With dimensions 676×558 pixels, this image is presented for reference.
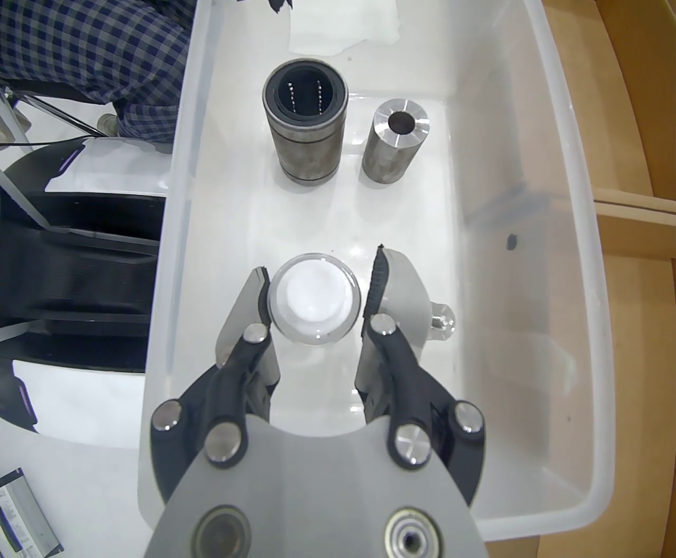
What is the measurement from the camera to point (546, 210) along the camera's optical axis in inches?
4.93

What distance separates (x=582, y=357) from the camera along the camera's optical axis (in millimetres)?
105

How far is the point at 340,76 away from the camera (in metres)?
0.15

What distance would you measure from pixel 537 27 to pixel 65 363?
0.69 m

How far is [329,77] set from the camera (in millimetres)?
147

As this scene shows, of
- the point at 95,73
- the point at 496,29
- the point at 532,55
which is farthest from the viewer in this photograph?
the point at 95,73

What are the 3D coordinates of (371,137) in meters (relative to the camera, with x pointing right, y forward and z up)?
(0.032, 0.176, 0.094)

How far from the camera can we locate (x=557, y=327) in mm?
118

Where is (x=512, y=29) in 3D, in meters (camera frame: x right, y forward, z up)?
(0.118, 0.140, 0.151)

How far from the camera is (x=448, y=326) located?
0.15 meters

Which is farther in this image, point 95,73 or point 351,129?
point 95,73

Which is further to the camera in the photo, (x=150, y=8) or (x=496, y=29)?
(x=150, y=8)

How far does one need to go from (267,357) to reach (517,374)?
0.15 meters

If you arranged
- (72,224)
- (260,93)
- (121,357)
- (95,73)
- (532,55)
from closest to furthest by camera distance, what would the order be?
1. (532,55)
2. (260,93)
3. (95,73)
4. (121,357)
5. (72,224)

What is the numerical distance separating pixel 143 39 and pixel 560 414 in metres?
0.58

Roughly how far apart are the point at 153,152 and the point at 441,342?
0.58 metres

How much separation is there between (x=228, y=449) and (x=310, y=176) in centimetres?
18.0

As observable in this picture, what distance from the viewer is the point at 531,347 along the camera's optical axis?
0.438ft

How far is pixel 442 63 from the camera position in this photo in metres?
0.19

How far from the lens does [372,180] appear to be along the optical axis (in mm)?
213

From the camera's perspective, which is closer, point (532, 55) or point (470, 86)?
point (532, 55)

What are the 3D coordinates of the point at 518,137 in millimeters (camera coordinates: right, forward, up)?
(117, 144, 81)

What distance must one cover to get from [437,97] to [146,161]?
0.51 metres
